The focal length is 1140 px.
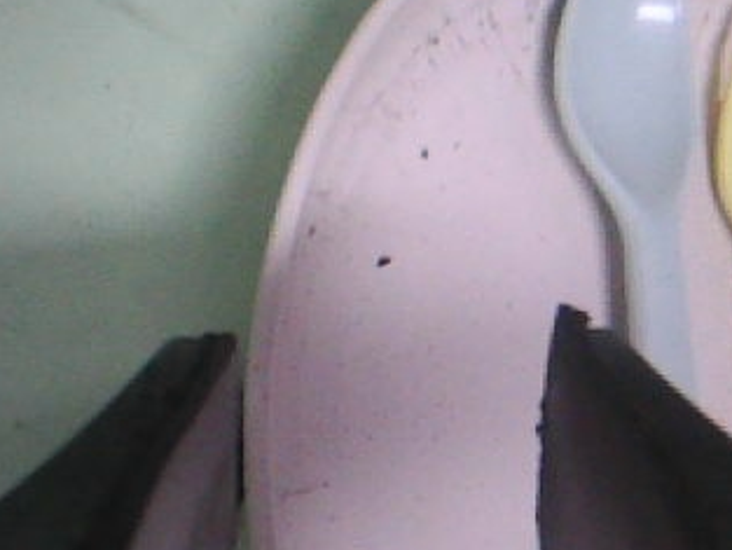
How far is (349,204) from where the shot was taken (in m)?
0.183

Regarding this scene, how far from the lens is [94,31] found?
0.560 ft

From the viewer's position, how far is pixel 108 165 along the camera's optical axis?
170mm

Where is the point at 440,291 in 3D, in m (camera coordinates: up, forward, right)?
(-0.003, 0.195, 0.013)

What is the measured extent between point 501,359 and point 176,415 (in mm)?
107

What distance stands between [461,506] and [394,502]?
0.044 feet

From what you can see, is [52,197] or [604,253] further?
[604,253]

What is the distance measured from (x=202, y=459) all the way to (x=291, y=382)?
71mm

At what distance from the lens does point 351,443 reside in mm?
183

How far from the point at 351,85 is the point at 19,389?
62mm

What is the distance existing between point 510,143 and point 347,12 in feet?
0.124

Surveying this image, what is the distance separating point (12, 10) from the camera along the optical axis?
0.541ft

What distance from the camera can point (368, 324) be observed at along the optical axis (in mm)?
186

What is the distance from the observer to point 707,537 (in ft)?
0.268

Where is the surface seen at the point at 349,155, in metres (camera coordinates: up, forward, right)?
(0.019, 0.181, -0.003)

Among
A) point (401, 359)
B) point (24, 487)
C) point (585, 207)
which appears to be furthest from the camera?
point (585, 207)

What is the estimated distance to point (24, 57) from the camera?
16.5 centimetres

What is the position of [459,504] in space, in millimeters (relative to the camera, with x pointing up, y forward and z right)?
(-37, 193, 15)

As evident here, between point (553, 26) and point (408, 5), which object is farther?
point (553, 26)

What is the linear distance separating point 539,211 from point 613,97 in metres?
0.026

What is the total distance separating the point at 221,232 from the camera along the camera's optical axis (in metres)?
0.179

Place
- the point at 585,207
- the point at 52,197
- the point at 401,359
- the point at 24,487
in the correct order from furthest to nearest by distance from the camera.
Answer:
the point at 585,207, the point at 401,359, the point at 52,197, the point at 24,487

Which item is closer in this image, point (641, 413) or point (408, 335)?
point (641, 413)
